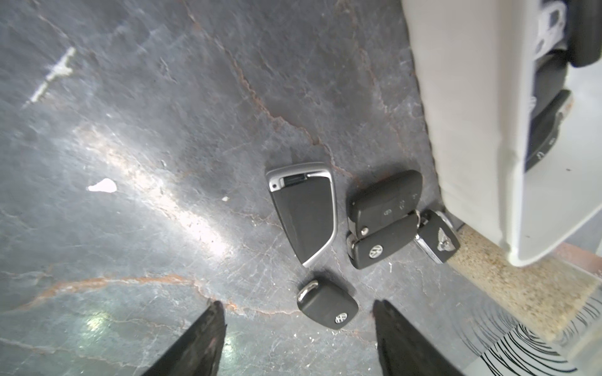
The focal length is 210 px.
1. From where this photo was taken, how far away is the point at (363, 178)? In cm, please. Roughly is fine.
Approximately 16 cm.
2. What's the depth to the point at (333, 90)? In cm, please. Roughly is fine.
Depth: 12 cm.
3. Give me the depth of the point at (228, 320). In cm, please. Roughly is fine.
It's 17 cm away.
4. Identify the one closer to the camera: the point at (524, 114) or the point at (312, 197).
The point at (524, 114), by the look of it.
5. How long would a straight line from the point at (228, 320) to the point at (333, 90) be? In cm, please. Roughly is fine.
Best guess: 18 cm.
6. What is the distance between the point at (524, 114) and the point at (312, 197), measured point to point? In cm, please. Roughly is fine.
Roughly 10 cm in a straight line.
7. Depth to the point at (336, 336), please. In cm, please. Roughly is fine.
Somewhere near 24 cm.
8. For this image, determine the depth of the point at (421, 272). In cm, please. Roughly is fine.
24 cm or so.
